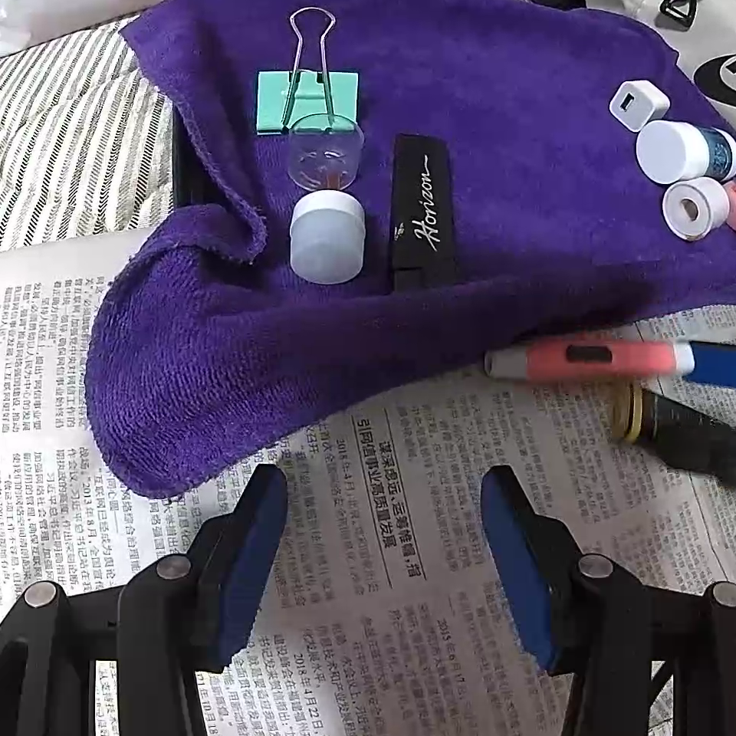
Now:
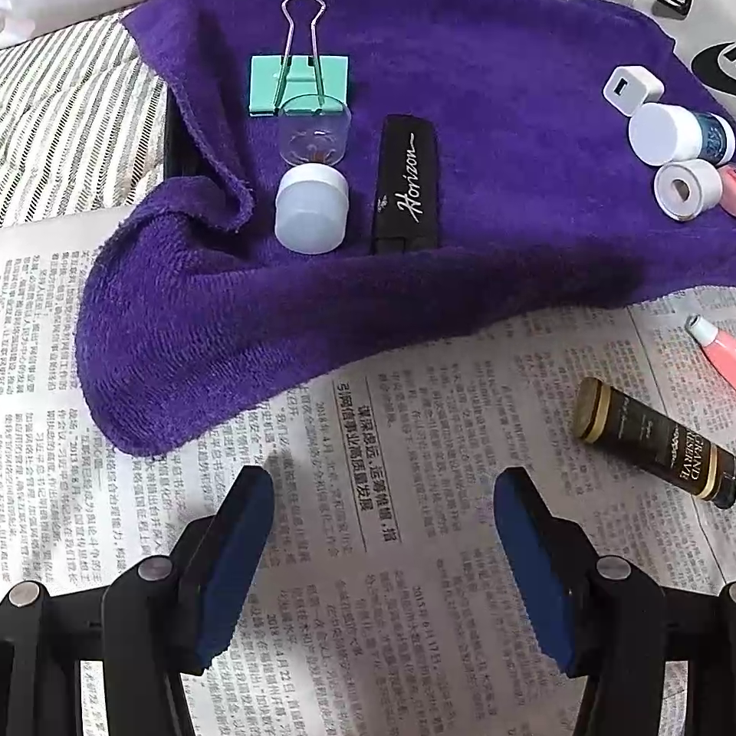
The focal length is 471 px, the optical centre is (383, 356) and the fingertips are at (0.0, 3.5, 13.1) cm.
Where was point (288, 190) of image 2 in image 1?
[303, 219]
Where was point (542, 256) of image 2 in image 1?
[557, 283]
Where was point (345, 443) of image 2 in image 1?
[367, 480]
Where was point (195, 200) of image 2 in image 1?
[208, 232]
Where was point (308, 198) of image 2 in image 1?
[324, 227]
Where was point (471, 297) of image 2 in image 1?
[489, 329]
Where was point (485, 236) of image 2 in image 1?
[500, 261]
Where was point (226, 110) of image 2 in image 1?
[233, 128]
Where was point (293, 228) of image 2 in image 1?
[309, 259]
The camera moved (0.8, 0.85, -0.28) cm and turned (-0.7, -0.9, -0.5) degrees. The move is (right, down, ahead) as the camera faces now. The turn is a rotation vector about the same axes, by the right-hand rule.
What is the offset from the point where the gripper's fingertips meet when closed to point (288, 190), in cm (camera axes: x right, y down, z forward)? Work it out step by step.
Match in image 1: (303, 219)
Lens distortion: too large to triangulate
Depth ≈ 13.7 cm
Right of the camera ≈ -2.9 cm
Down from the camera ≈ -5.1 cm
Offset = (right, down, depth) - fingertips = (-2.9, -5.1, 13.7) - (0.0, 3.5, 13.1) = (-2.9, -8.6, 0.6) cm
Is that point where the fingertips would close? no
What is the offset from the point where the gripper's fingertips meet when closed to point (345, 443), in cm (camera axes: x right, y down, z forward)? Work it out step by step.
Match in image 1: (367, 480)
Lens distortion: small
Corrected for the turn = (367, 480) rotated by (0.7, 0.9, 0.5) degrees = (373, 474)
Parallax in y = 474 - 443 = 31 px
Pixels from centre = 474 - 356 = 118 px
Depth = (focal length · move down - pixels from centre · move ahead) / parallax = (471 · 0.85 - 118 · (-0.28)) / 31 = (400.35 - (-33.04)) / 31 = 433.39 / 31 = 14.0 cm
Right of the camera = (x - centre x) · depth / focal length = (345 - 383) · 14.0 / 471 = -1.1 cm
Down from the camera = (y - centre y) · depth / focal length = (443 - 356) · 14.0 / 471 = 2.6 cm
Offset = (right, down, depth) - fingertips = (-1.1, 2.6, 14.0) - (0.0, 3.5, 13.1) = (-1.1, -0.9, 0.9) cm
Is that point where the fingertips would close? maybe
